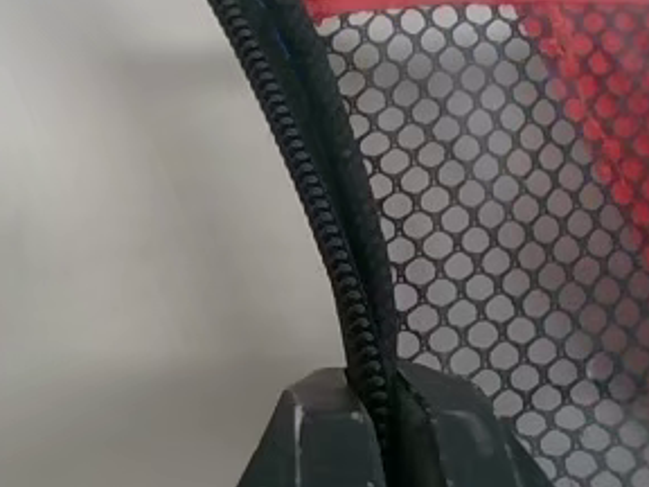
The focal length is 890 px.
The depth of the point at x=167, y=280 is 12 centimetres.
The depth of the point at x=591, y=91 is 13 centimetres.
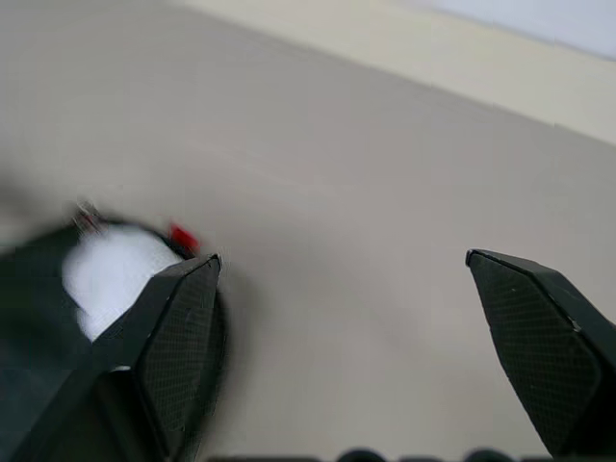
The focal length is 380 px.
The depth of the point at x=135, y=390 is 6 centimetres.
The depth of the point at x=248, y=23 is 43 centimetres.
